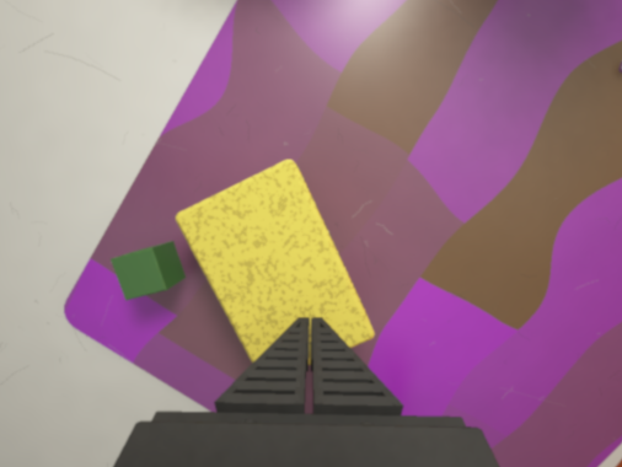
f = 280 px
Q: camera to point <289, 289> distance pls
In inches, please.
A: Somewhere near 5.5 inches.
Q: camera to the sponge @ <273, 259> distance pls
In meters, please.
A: Estimated at 0.137 meters.
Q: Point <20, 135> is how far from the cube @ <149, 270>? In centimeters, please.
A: 11.4 centimeters or so.
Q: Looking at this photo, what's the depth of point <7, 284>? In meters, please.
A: About 0.177 meters from the camera.
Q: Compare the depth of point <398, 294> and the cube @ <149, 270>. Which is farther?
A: Point <398, 294>, I'd say.
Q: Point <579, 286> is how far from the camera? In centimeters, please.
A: I'd say 16.8 centimeters.
